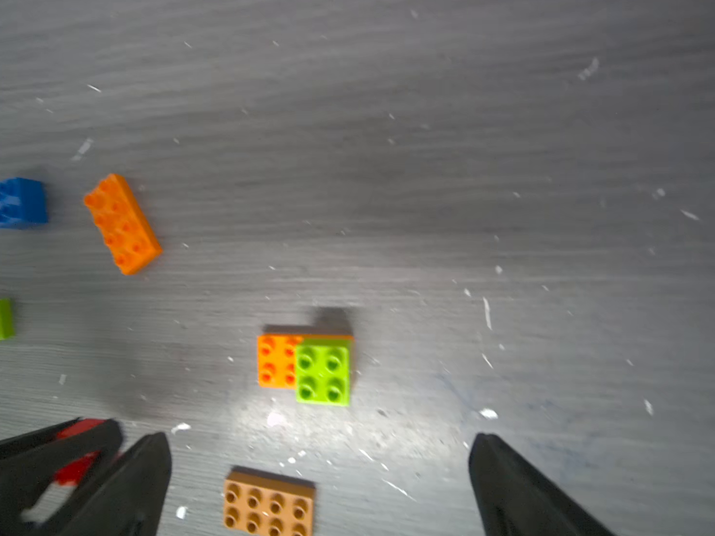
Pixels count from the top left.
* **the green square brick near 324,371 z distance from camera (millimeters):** 186
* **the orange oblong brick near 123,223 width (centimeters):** 3.5
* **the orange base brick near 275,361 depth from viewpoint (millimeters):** 213
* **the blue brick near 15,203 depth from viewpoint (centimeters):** 24.5
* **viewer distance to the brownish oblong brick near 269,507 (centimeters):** 21.7
